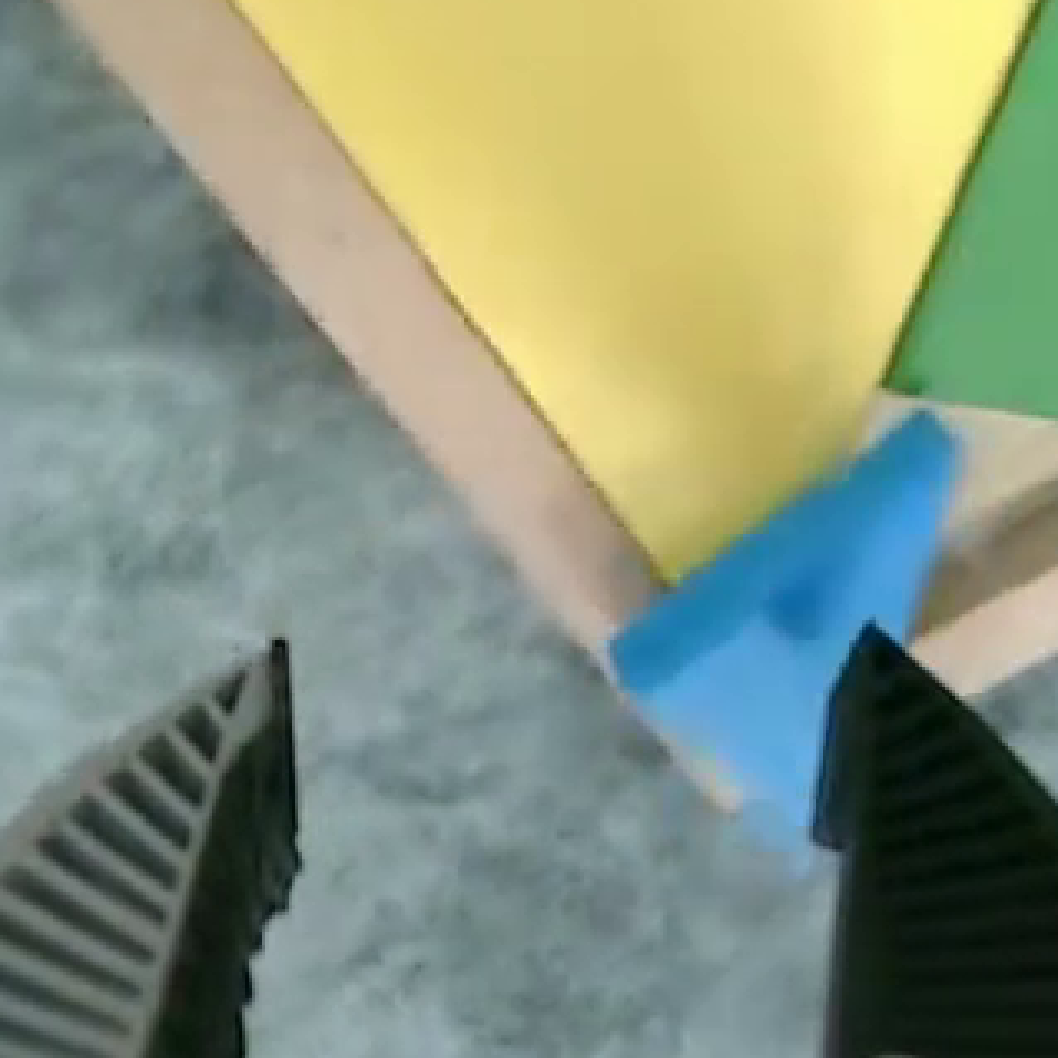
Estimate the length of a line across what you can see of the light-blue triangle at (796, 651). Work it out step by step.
Actual span ≈ 3.3 cm
Edge pixels: (694, 754), (950, 499)
Span in pixels = √((950 − 694)² + (754 − 499)²) = 361 px
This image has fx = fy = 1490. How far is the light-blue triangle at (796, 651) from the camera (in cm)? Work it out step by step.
Distance from the camera = focal length × actual span ÷ span in pixels = 1490 × 3.3 ÷ 361 = 13.6 cm
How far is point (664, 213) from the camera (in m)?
0.118
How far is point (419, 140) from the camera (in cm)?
11.3
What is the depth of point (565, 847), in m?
0.166
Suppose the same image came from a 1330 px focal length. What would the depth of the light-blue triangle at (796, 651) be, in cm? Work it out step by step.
Distance from the camera = focal length × actual span ÷ span in pixels = 1330 × 3.3 ÷ 361 = 12.2 cm
